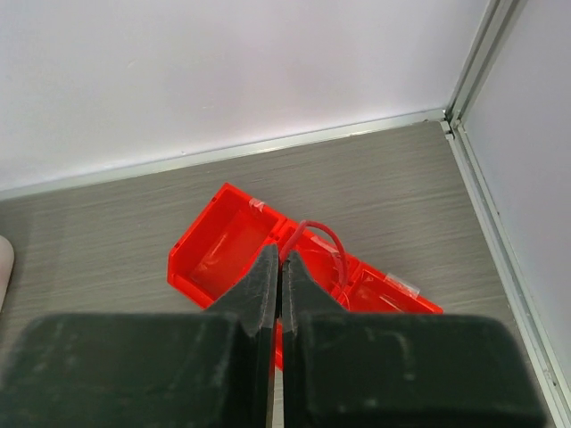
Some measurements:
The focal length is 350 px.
* **distance camera to point (40, 275):** 24.5in.
* **distance camera to point (418, 102):** 25.2in.
* **distance camera to point (543, 160):** 17.8in.
* **distance camera to point (17, 127):** 22.6in.
* **distance camera to point (465, 292):** 20.2in.
* **distance camera to point (380, 66):** 21.8in.
